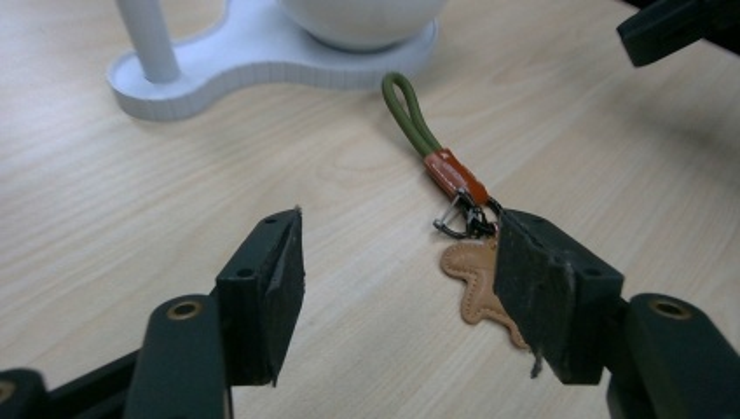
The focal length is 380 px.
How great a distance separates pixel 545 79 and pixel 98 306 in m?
0.33

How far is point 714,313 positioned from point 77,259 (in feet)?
1.01

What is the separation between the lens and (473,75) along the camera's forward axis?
29.6 centimetres

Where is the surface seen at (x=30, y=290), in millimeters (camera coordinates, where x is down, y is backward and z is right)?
(33, -152, -137)

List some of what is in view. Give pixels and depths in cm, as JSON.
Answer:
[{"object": "keychain", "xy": [454, 187], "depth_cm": 20.6}]

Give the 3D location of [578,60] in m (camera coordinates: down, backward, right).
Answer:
(-0.134, -0.336, 0.187)

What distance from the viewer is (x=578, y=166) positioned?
0.25 meters

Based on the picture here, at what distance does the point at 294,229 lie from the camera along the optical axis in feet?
0.30

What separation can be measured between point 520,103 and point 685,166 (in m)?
0.12

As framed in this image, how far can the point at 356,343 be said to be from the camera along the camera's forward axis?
0.16m

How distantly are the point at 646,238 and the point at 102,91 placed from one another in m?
0.33

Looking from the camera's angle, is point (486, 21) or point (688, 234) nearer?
point (688, 234)

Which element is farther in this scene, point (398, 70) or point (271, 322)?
point (398, 70)

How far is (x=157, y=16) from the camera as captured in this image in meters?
0.20

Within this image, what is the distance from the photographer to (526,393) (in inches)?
6.17

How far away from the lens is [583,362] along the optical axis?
0.238ft

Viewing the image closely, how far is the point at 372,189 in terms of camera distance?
21.1 cm
